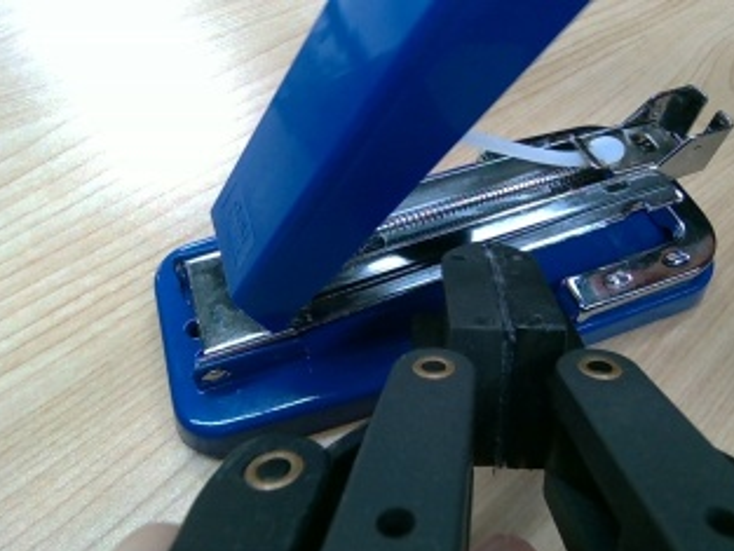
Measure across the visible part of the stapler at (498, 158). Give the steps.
True span ≈ 12.8 cm
Opposite edges: (159, 270), (700, 93)
Span in pixels = √((700 - 159)² + (270 - 93)²) = 569 px
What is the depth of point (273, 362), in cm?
10.3
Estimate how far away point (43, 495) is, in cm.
9.6
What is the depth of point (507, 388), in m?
0.06
